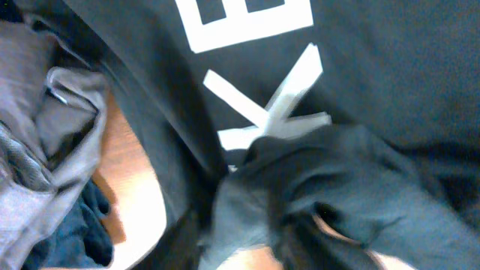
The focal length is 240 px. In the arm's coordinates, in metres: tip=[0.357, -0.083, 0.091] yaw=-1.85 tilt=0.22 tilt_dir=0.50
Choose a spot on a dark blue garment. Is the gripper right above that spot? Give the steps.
Dark blue garment: pixel (77, 247)
Spot straight below the gripper: (258, 147)
Error right in the picture ≈ -0.164 m
Error up in the picture ≈ -0.106 m
Picture right, in the arm's axes = (cos(yaw), sin(yaw)) = (cos(-1.85), sin(-1.85)) = (-0.276, -0.961)
Picture up, in the arm's axes = (-sin(yaw), cos(yaw)) = (0.961, -0.276)
Move = error right × picture right + error up × picture up = -0.164 × (-0.276, -0.961) + (-0.106) × (0.961, -0.276) = (-0.057, 0.187) m
Goal = tip + move = (0.357, -0.083) + (-0.057, 0.187) = (0.300, 0.104) m
Length of the move = √((-0.057)² + 0.187²) = 0.195 m
Lined up (within 0.02 m)? 0.195 ≥ 0.02, so no
